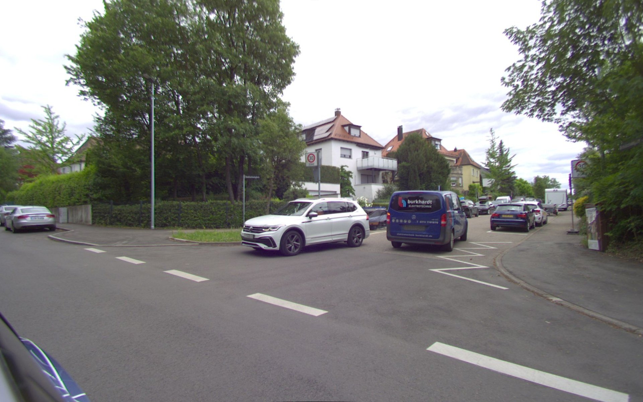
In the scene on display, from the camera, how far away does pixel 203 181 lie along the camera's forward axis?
2275cm

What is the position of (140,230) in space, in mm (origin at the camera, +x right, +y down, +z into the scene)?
(-9563, 1633, 18191)

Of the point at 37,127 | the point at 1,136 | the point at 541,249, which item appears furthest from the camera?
the point at 1,136

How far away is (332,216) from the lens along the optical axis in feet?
34.7

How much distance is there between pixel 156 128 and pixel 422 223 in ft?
56.3

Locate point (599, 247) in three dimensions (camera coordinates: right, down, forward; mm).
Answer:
(8056, 1304, 9509)

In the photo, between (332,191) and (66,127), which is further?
(66,127)

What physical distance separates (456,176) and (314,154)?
44320 millimetres

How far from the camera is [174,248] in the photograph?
11.3 meters

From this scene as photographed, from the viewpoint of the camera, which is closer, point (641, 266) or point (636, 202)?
point (641, 266)

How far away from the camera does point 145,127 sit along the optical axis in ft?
66.9

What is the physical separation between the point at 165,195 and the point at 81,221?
218 inches

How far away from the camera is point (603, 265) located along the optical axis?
7.43 metres

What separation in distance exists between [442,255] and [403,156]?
114ft

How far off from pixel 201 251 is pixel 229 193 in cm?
1403

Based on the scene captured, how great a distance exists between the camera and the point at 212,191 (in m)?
27.9

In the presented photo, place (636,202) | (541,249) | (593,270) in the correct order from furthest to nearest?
(541,249) → (636,202) → (593,270)

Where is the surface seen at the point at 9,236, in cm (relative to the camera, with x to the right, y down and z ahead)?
(-1555, 178, 1694)

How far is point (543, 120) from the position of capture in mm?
9216

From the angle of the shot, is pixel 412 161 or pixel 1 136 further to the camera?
pixel 1 136

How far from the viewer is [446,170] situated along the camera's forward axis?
43.2 metres

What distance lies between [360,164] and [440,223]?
31.9m

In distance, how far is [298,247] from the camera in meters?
9.52
